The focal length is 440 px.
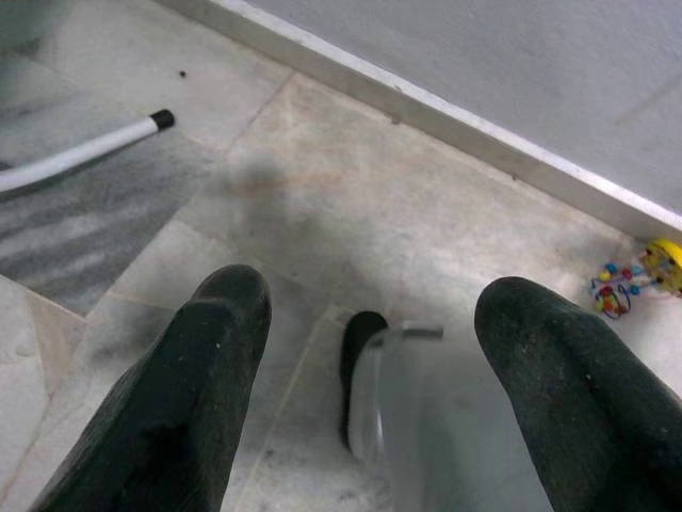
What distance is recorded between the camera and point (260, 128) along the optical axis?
2.179 ft

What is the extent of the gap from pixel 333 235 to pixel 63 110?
1.531 ft

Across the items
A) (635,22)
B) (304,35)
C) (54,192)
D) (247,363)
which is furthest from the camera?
(54,192)

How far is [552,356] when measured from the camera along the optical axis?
72 millimetres

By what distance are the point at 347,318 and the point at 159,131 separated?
0.407 metres

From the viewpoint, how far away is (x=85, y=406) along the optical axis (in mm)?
620

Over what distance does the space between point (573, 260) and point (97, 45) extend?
81.3 cm

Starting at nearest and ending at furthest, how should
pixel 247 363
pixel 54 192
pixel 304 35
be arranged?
pixel 247 363 < pixel 304 35 < pixel 54 192

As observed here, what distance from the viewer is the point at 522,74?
1.491 feet

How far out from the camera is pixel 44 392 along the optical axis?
0.626 m

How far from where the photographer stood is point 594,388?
62mm

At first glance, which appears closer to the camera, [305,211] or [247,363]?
[247,363]

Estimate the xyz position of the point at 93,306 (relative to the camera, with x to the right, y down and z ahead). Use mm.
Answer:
(-374, 80, 637)

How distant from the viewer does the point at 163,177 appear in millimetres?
657

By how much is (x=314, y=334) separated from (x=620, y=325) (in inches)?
17.81

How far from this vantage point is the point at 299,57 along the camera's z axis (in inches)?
24.77

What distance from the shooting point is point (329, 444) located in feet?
2.004

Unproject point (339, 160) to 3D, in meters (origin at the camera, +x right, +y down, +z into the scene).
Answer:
(-0.008, -0.141, 0.659)

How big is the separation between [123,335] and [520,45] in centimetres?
63.3

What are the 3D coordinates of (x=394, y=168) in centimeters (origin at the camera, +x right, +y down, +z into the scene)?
(7.7, -12.9, 65.6)

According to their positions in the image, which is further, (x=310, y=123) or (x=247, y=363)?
(x=310, y=123)

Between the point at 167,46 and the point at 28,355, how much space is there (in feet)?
1.697
